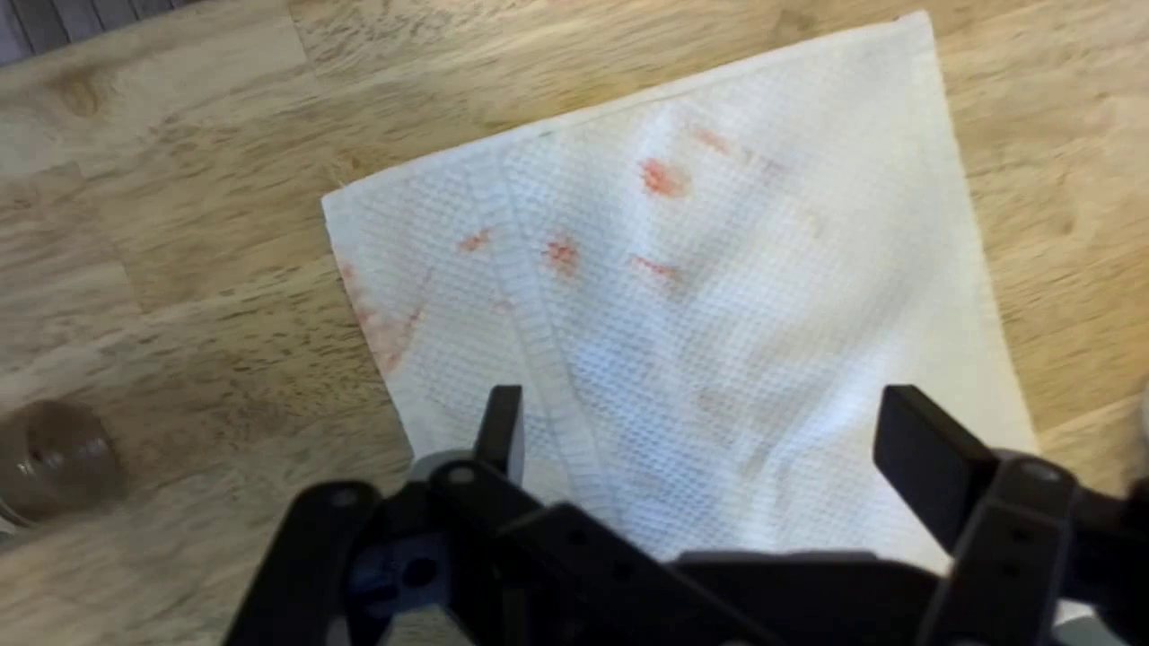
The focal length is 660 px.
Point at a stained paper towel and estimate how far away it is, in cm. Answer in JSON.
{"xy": [682, 296], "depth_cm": 28.7}
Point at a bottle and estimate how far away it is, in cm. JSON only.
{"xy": [56, 463], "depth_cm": 23.8}
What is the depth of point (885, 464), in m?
0.16
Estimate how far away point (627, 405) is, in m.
0.29
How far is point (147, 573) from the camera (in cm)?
27.9
